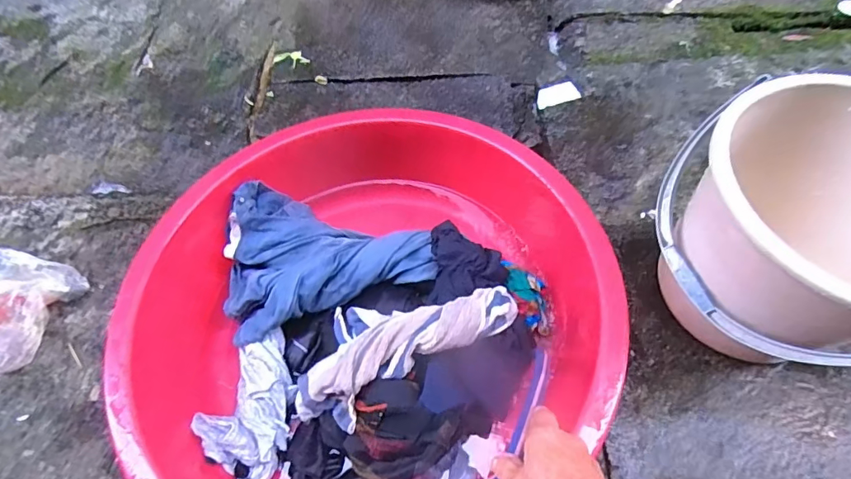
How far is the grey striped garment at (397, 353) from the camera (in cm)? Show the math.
Edge pixels: (304, 420), (504, 287)
Real size ~ 33.1 cm
Size in the image = sqrt((504 - 304)**2 + (420 - 287)**2) = 240 px
Focal length ~ 480 px
Depth = focal length * real size / size in the image = 480 * 33.1 / 240 = 66.2 cm
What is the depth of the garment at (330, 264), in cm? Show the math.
Edge pixels: (223, 253), (433, 253)
Real size ~ 34.6 cm
Size in the image = 433 - 223 = 210 px
Depth = focal length * real size / size in the image = 480 * 34.6 / 210 = 79.1 cm
